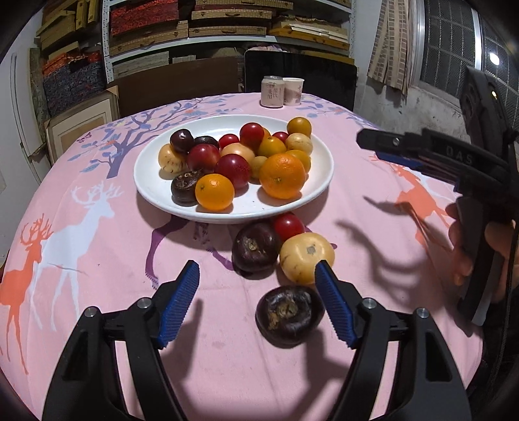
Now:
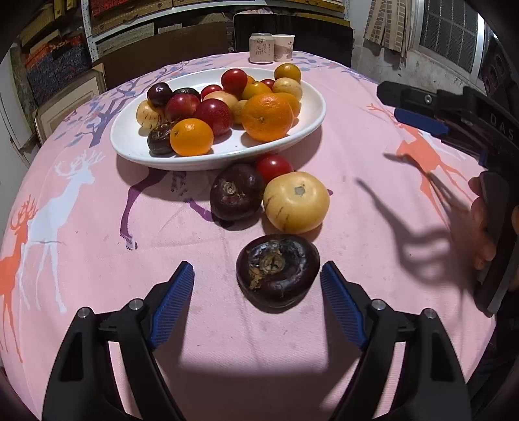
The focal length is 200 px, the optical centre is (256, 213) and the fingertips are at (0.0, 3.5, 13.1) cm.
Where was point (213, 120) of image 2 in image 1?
[234, 176]
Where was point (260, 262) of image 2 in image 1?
[277, 308]
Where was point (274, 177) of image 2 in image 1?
[289, 236]
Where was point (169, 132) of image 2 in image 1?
[194, 184]
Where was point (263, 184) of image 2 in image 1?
[280, 243]
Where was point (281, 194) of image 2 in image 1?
[295, 253]
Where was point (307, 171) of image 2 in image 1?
[317, 229]
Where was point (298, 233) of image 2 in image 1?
[308, 284]
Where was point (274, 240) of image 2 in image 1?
[289, 291]
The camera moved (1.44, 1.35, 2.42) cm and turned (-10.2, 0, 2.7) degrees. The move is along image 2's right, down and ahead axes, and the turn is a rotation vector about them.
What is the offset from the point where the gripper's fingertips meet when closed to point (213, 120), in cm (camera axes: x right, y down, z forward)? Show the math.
Match in image 1: (234, 176)
Lens distortion: too large to triangulate
Depth by eye ≈ 16.7 cm
Right of the camera ≈ -3.9 cm
Down from the camera ≈ -8.5 cm
Offset = (right, down, depth) - fingertips = (-3.9, -8.5, 16.7) - (0.0, 3.5, 13.1) = (-3.9, -12.0, 3.6) cm
Between the fingers? no
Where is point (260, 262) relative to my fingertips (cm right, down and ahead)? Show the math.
Match in image 1: (277, 308)
Lens distortion: too large to triangulate
Depth by eye ≈ 10.5 cm
Right of the camera = (x - centre x) · depth / focal length = (260 - 256) · 10.5 / 200 = 0.2 cm
Down from the camera = (y - centre y) · depth / focal length = (262 - 213) · 10.5 / 200 = 2.6 cm
Offset = (right, down, depth) - fingertips = (0.2, 2.6, 10.5) - (0.0, 3.5, 13.1) = (0.2, -0.9, -2.6) cm
Between the fingers? maybe
